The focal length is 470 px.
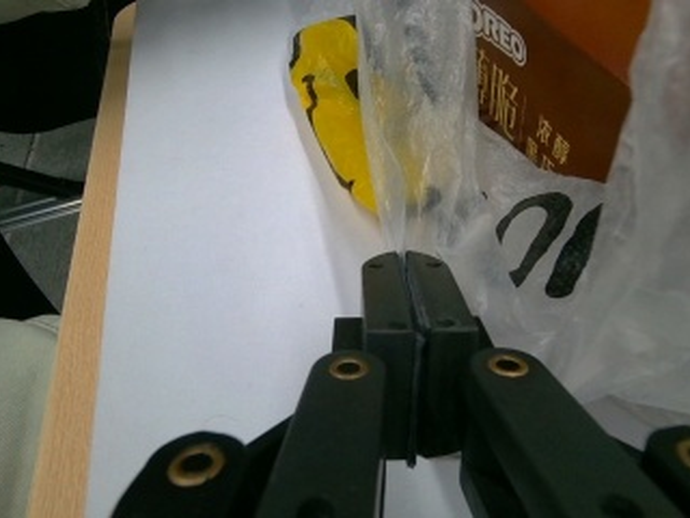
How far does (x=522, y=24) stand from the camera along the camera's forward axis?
0.12m

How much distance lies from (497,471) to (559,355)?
0.04 metres

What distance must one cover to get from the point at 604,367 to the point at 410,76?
92 millimetres

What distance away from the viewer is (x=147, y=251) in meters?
0.17

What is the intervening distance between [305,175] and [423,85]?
0.06 m

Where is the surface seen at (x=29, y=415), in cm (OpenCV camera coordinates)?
(-12.6, 6.3, 19.1)

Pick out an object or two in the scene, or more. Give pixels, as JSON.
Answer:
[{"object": "film", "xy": [412, 130]}]

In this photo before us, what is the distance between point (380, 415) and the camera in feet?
0.20

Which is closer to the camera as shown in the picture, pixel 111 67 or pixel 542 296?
pixel 542 296

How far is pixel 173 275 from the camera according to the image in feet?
0.53

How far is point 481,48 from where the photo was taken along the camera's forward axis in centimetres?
14.3

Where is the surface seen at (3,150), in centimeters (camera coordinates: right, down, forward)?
(-97.7, -31.2, 136.6)

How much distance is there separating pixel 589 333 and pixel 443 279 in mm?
33

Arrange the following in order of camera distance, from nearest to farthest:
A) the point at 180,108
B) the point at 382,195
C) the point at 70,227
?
1. the point at 382,195
2. the point at 180,108
3. the point at 70,227

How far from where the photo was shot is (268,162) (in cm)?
18.7

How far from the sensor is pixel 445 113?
13.5 centimetres

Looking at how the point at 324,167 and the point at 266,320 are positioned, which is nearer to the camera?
the point at 266,320

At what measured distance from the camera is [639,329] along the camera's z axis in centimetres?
9.2
